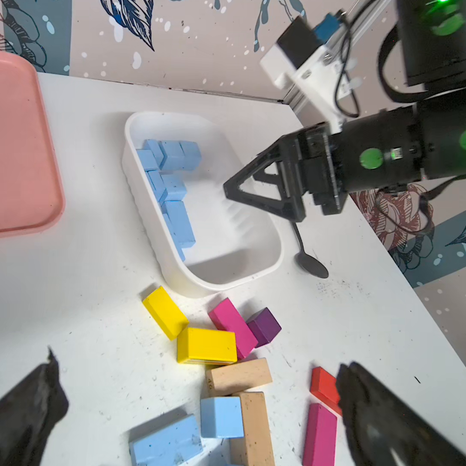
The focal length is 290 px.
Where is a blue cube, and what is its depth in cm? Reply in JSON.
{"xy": [222, 424], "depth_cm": 26.3}
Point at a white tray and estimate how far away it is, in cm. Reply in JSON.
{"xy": [237, 251], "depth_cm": 41.9}
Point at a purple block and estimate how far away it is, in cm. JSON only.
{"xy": [263, 324], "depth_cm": 34.0}
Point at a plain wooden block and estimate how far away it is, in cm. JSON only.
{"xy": [251, 449], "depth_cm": 26.3}
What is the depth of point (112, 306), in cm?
30.4
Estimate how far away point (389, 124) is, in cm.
21.6
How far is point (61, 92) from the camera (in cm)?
42.6
